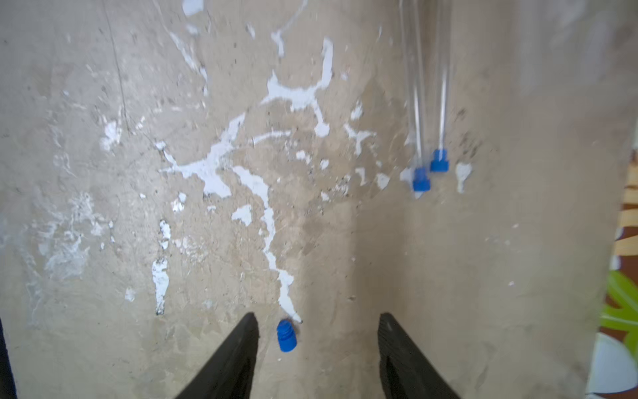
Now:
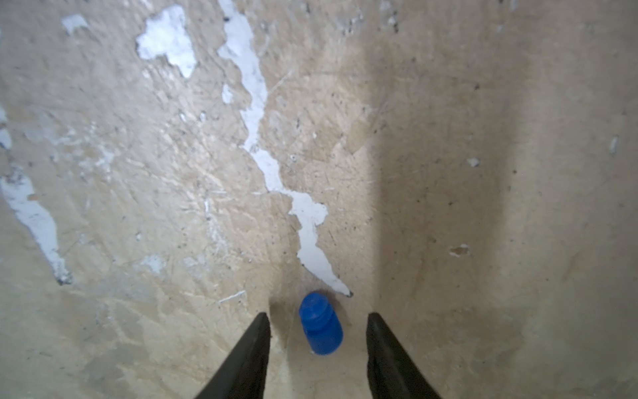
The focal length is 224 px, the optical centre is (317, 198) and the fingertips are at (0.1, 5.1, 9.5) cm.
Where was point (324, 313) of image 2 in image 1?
[288, 330]
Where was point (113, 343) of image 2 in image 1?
[168, 353]
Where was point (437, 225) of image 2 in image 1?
[341, 286]
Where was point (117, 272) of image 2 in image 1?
[188, 308]
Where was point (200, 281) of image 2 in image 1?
[228, 313]
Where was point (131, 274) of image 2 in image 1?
[195, 309]
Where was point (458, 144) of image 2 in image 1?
[347, 252]
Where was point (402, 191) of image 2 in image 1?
[325, 270]
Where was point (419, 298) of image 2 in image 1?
[335, 324]
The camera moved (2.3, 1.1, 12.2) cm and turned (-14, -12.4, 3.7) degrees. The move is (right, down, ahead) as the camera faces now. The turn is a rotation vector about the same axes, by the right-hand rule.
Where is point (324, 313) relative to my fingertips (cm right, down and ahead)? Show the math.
Same point in image 1: (288, 330)
Lens distortion: small, but non-square pixels can throw off triangulation
Depth by eye ≈ 9.3 cm
Right of the camera ≈ 0.3 cm
Down from the camera ≈ 4.5 cm
From the fingertips = (right, down, depth) - fingertips = (0.3, 4.5, 9.3) - (0.1, 5.1, 9.5) = (0.2, -0.6, -0.2) cm
Between the fingers? yes
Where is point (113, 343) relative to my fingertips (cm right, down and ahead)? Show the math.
Same point in image 1: (168, 353)
Lens distortion: small
Without the rotation = (168, 353) rotated by (14, 12.4, -3.7) degrees = (249, 278)
Disparity in x = 249 - 113 = 136 px
Pixels from centre = 249 - 317 = -68 px
Depth = (focal length × move right - pixels from centre × move ahead) / disparity = (224 × 2.3 - (-68) × 12.2) / 136 = (515.2 - (-829.6)) / 136 = 1344.8 / 136 = 9.9 cm
Right of the camera ≈ -9.0 cm
Down from the camera ≈ 5.9 cm
From the fingertips = (right, down, depth) - fingertips = (-9.0, 5.9, 9.9) - (0.1, 5.1, 9.5) = (-9.1, 0.8, 0.4) cm
Between the fingers? no
